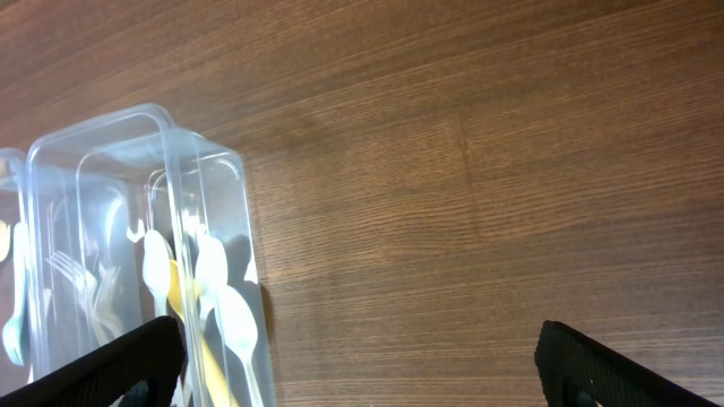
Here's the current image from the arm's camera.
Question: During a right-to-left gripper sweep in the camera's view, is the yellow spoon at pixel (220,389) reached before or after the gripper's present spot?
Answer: after

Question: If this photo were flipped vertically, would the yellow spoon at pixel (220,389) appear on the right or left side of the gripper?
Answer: left

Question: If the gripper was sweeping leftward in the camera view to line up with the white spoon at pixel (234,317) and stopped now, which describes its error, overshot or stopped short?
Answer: stopped short

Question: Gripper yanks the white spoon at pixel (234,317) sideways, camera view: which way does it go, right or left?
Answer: right

